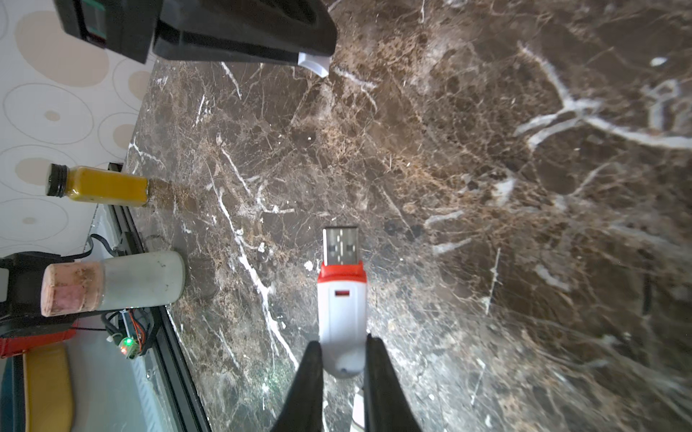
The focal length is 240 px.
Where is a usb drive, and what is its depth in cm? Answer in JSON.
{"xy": [342, 281], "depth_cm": 8.4}
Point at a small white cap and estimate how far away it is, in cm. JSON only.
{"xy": [311, 62], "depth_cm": 13.0}
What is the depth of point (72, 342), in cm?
57.2
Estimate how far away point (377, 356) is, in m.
0.08
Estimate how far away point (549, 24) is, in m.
0.13
